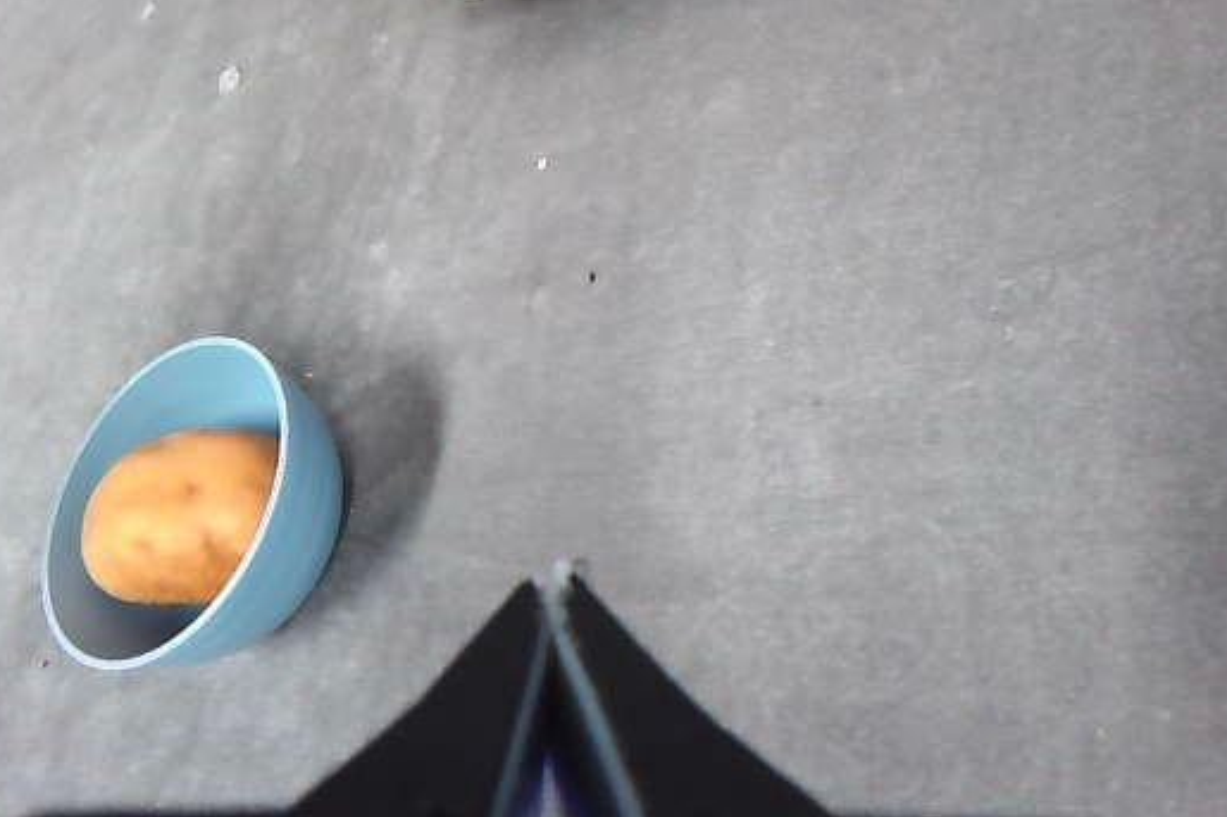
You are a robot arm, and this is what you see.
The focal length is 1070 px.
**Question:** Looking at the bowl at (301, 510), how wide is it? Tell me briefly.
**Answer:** Best guess: 4.6 in.

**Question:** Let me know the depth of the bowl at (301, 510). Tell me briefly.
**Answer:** Around 13.9 in.

